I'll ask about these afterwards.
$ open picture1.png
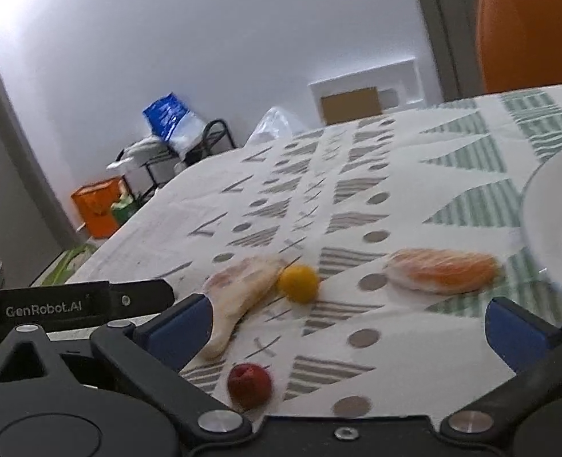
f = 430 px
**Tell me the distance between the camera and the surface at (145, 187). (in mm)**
Estimated at 2249 mm.

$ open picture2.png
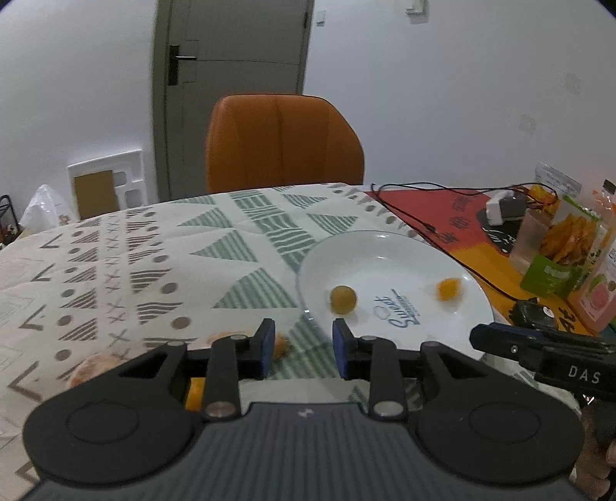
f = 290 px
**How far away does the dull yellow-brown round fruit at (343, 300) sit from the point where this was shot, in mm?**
Roughly 268 mm from the viewpoint.

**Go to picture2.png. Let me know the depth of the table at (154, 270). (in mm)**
286 mm or so.

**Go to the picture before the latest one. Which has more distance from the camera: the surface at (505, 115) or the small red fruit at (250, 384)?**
The surface at (505, 115) lies farther out.

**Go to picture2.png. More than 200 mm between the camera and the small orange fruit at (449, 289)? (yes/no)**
Yes

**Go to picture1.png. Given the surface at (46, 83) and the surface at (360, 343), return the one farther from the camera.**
That would be the surface at (46, 83).

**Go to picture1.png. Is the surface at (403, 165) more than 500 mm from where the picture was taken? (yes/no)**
No

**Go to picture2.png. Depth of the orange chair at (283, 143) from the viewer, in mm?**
750 mm from the camera.

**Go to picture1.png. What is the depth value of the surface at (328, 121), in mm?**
It's about 1757 mm away.

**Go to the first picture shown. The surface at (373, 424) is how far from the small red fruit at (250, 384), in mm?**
Around 163 mm, point to point.

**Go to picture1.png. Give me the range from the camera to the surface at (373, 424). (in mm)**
Maybe 58 mm.

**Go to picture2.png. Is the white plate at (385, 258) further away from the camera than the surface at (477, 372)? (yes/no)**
Yes

